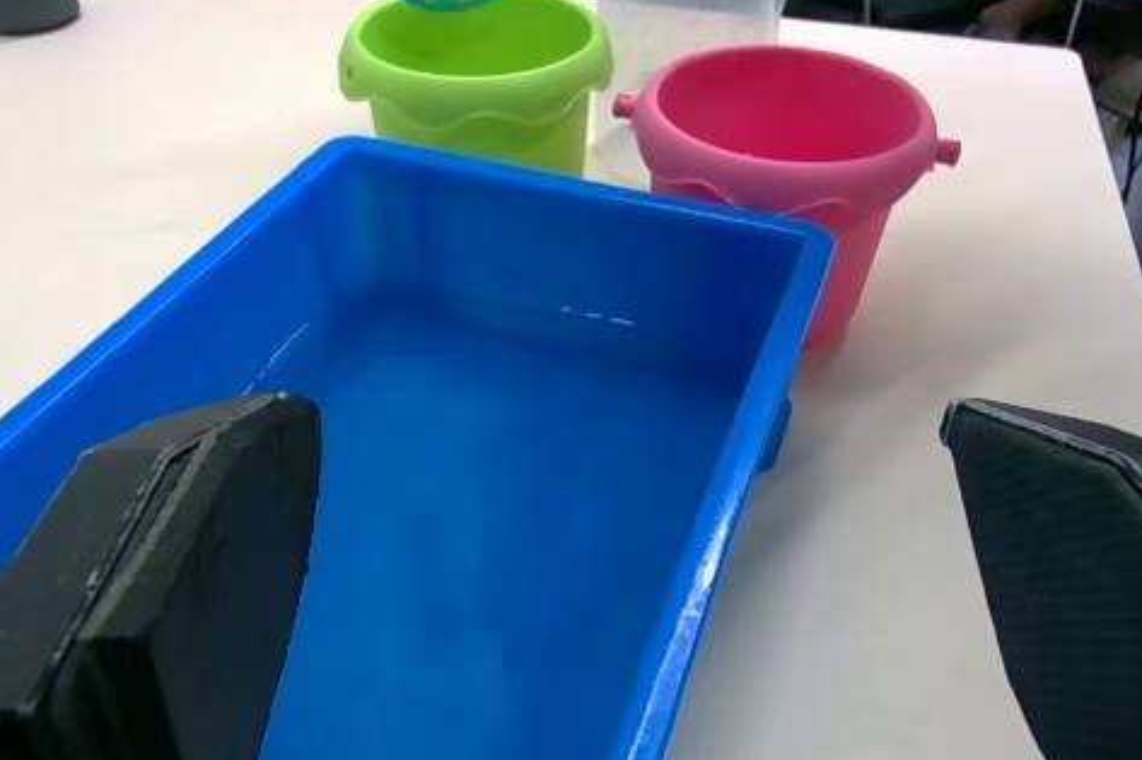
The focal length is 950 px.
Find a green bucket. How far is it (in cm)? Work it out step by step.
Location: (508, 90)
Opposite edges: (342, 42), (594, 89)
Size in pixels = sqrt((594 - 342)^2 + (89 - 42)^2) = 256 px
Real size ≈ 9.8 cm
Distance from the camera = focal length * real size / size in pixels = 950 * 9.8 / 256 = 36.4 cm
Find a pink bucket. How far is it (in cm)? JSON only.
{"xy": [812, 136], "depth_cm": 37.8}
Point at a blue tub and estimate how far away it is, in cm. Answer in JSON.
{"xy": [438, 705], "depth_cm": 24.6}
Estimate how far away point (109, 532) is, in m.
0.06
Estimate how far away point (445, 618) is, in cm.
26.7
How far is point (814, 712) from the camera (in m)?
0.25
